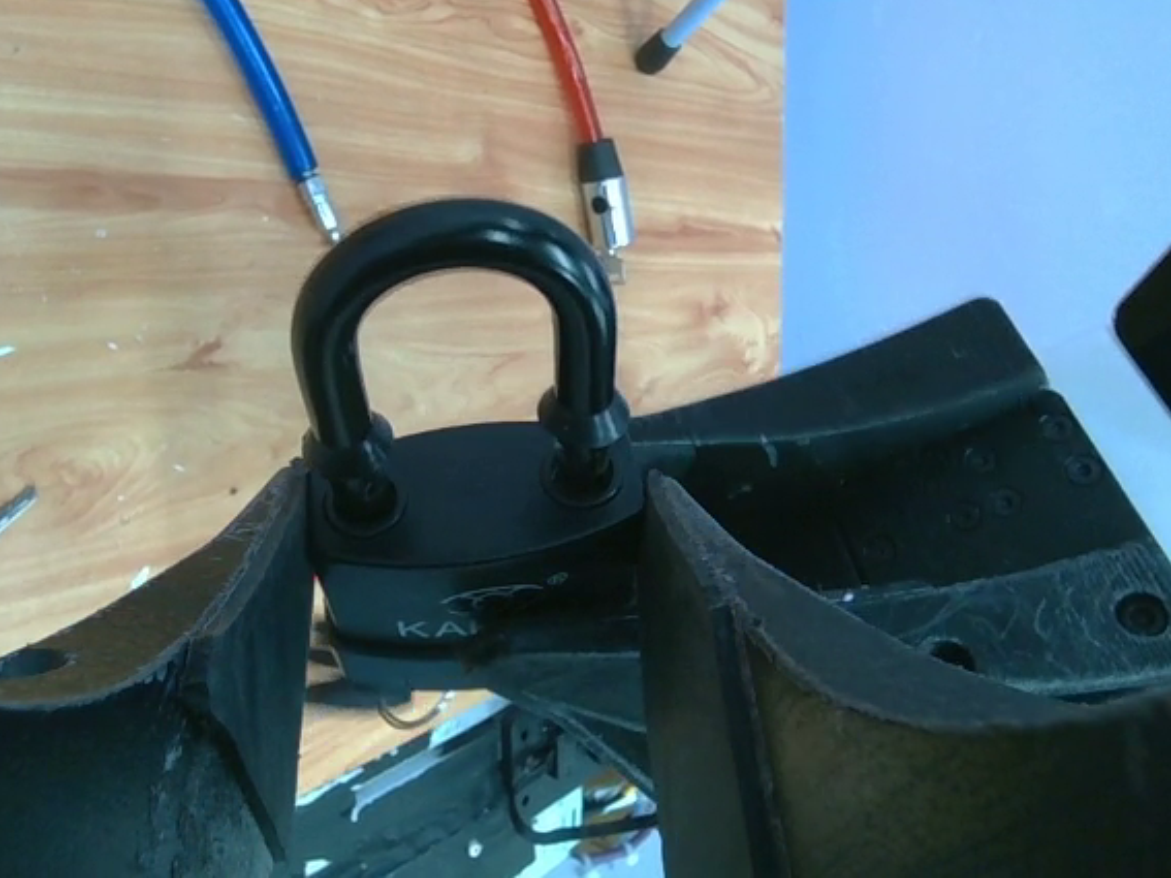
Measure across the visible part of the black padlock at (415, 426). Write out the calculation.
Real size: about 4.4 cm
Edges: (305, 443), (620, 397)
Size in pixels = sqrt((620 - 305)^2 + (443 - 397)^2) = 318 px
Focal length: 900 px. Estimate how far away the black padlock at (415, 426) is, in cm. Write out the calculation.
Depth = focal length * real size / size in pixels = 900 * 4.4 / 318 = 12.5 cm
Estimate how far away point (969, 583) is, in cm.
15.5
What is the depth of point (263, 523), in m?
0.115
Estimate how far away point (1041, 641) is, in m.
0.148
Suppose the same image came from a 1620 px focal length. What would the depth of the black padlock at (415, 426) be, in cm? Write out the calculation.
Depth = focal length * real size / size in pixels = 1620 * 4.4 / 318 = 22.4 cm
